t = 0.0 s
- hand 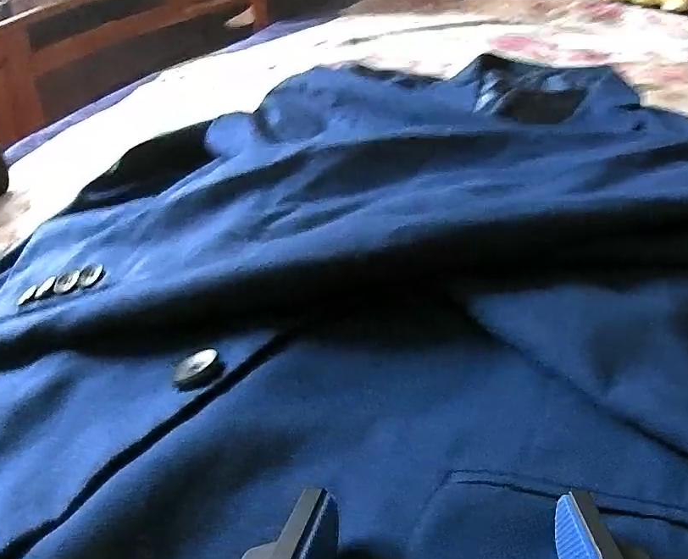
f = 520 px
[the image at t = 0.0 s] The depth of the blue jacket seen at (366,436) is 14 cm.
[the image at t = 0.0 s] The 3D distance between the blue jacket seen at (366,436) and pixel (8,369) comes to 17 cm.
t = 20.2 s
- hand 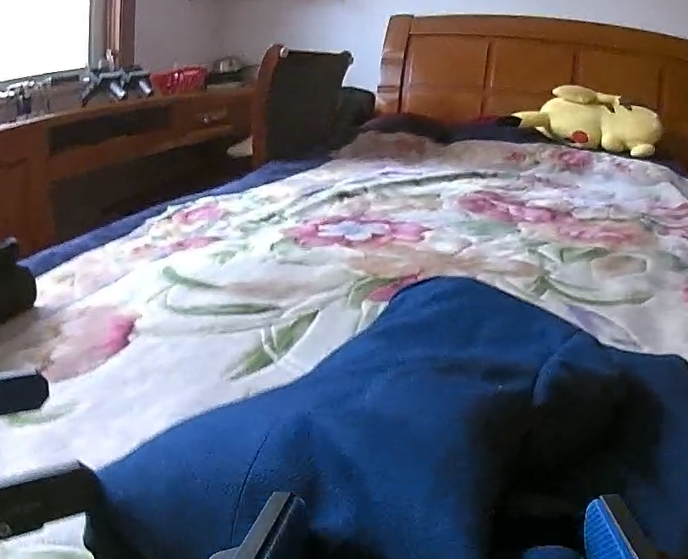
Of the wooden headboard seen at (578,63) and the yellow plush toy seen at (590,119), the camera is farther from the wooden headboard.
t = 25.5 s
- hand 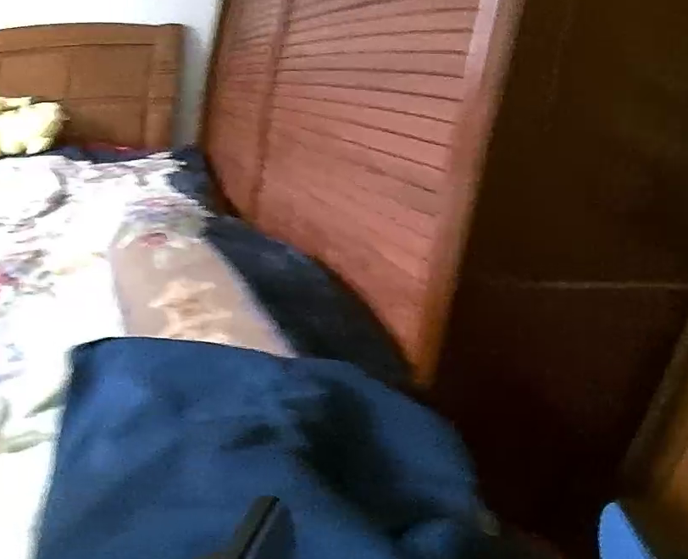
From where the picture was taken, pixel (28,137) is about 152 cm away.
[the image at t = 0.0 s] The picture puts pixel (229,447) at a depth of 14 cm.
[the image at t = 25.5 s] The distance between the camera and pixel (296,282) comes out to 59 cm.
